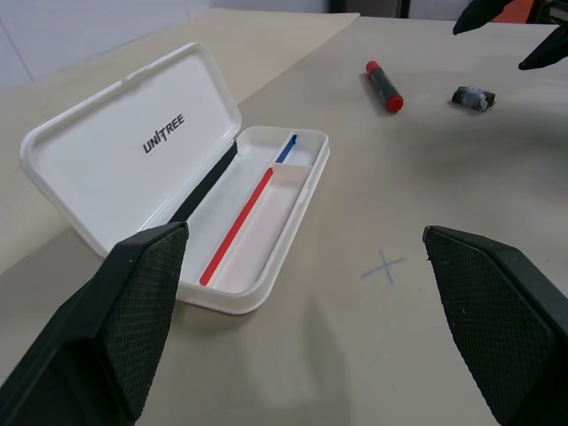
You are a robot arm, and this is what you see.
[request] Tell me the distance from the viewpoint to the spot at 464,261. (in centimetres)
[reply] It's roughly 8.2 centimetres from the lens.
[request] Tell me the distance from the viewpoint to the spot at 228,222. (in centimetres)
[reply] It's roughly 26.1 centimetres from the lens.
[request] Tell me the distance from the viewpoint to the spot at 559,29. (in centimetres)
[reply] It's roughly 26.4 centimetres from the lens.
[request] Tell me the distance from the viewpoint to the spot at 363,292. (in centimetres)
[reply] It's roughly 20.7 centimetres from the lens.
[request] Tell me the distance from the viewpoint to the spot at 6,279. (in centimetres)
[reply] It's roughly 24.6 centimetres from the lens.
